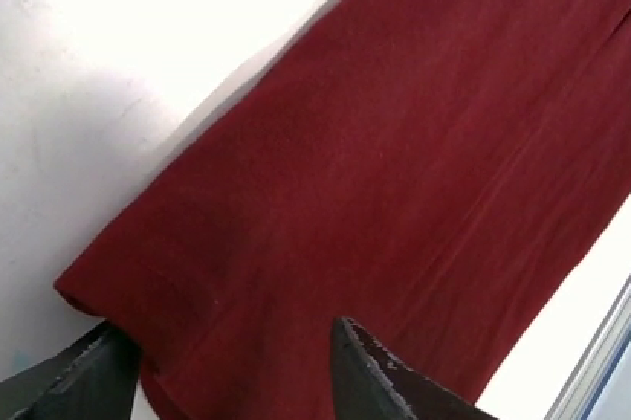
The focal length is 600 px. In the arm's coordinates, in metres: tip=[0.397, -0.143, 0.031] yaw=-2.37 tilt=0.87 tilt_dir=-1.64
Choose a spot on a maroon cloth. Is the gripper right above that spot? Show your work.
Maroon cloth: at (423, 165)
Where the gripper would land: (202, 311)
Gap right in the image ≈ 0.099 m
Gap up in the image ≈ 0.026 m
Image right, in the arm's axes = (cos(yaw), sin(yaw)) = (cos(-2.37), sin(-2.37)) = (-0.717, -0.697)
Image up, in the arm's axes = (-sin(yaw), cos(yaw)) = (0.697, -0.717)
Move = gap right * image right + gap up * image up = 0.099 * (-0.717, -0.697) + 0.026 * (0.697, -0.717) = (-0.053, -0.088) m
Goal = tip + move = (0.397, -0.143) + (-0.053, -0.088) = (0.344, -0.231) m
Distance to move = sqrt((-0.053)^2 + (-0.088)^2) = 0.103 m
Lined up (within 0.02 m)? 0.103 >= 0.02, so no
